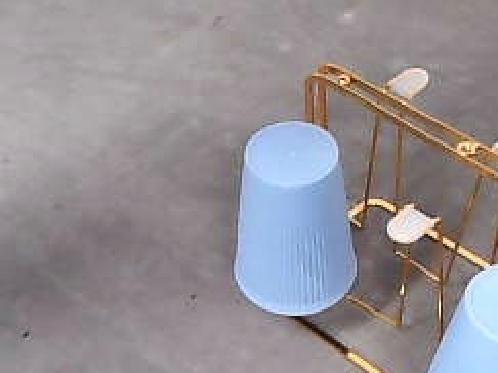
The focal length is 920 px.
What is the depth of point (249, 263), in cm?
57.6
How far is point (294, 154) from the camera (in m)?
0.536
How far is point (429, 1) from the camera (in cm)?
85.8
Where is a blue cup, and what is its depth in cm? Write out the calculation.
Position in the image: (294, 267)
Endpoints: (295, 121), (295, 314)
Apparent size = 314 - 121 = 193 px
Physical size: about 12.2 cm
Distance = focal length * physical size / apparent size = 920 * 12.2 / 193 = 58.2 cm
